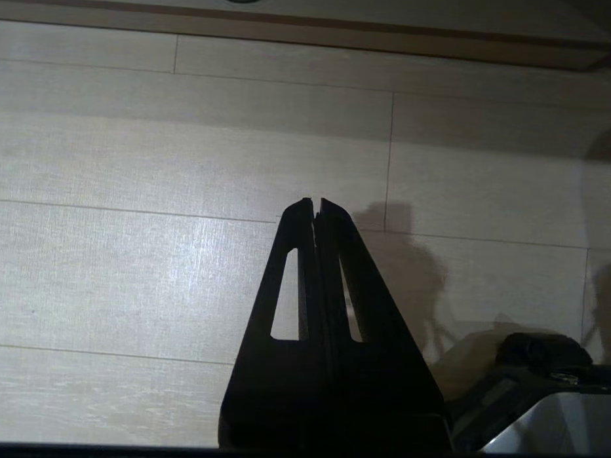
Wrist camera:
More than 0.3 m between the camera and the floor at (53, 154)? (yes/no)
yes
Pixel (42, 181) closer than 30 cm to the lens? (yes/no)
no
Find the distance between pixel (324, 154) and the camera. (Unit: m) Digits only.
0.595
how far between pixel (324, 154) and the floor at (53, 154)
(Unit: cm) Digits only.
37.3
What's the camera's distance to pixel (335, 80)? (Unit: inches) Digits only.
23.5
